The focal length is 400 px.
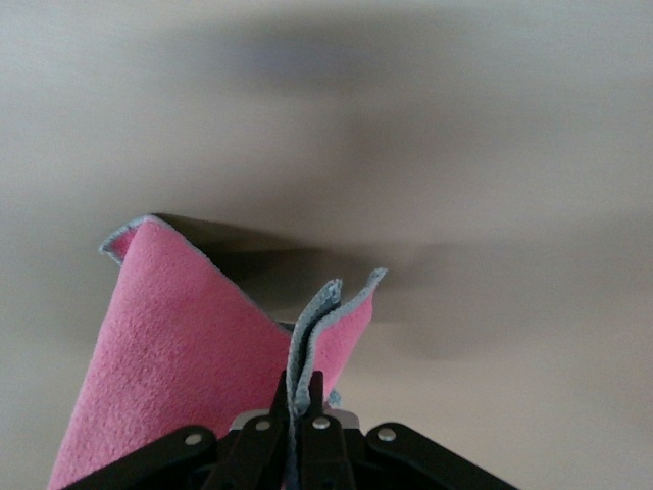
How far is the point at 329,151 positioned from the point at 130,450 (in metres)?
0.154

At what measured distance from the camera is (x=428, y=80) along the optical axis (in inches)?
6.80

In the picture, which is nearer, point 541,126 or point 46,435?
point 541,126

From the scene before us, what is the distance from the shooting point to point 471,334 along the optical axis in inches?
9.45

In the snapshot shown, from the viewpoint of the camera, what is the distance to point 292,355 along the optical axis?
0.484 ft

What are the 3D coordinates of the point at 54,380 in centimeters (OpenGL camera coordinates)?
(-24.1, -11.7, -34.3)

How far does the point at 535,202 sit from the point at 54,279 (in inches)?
12.25

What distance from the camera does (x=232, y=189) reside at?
21.7cm

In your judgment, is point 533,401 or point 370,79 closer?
point 370,79

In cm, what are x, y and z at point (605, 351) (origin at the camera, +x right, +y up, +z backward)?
(16.2, -6.2, -22.9)

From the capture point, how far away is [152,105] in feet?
0.657

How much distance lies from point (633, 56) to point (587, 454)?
260 millimetres

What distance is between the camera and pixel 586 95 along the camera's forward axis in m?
0.165

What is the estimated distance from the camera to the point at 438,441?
29.6 centimetres

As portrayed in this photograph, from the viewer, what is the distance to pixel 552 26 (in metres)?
0.155

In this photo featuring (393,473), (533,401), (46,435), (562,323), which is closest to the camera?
(393,473)

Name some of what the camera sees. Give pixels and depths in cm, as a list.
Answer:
- cloth (185,348): 17.5 cm

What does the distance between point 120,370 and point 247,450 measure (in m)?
0.097
